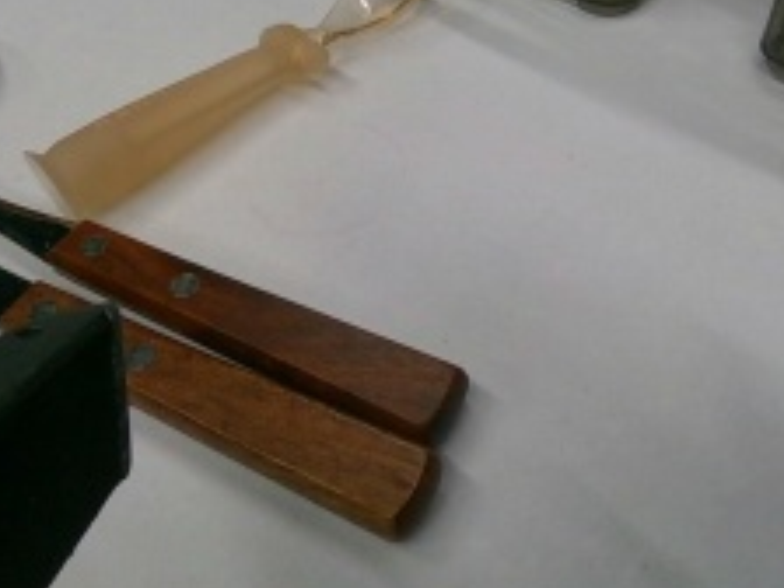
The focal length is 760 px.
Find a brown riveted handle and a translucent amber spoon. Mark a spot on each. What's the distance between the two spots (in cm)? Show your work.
Brown riveted handle: at (397, 386), depth ≈ 13.6 cm
Translucent amber spoon: at (120, 152), depth ≈ 18.3 cm
Difference across the image ≈ 8.3 cm
Depth difference = 18.3 - 13.6 = 4.7 cm
Total distance = √(difference across the image² + depth difference²) = √(8.3² + 4.7²) = 9.5 cm
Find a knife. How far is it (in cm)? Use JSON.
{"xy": [348, 463], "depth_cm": 12.7}
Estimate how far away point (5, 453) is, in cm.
6.4
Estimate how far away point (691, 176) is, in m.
0.172
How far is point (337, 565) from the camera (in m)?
0.126
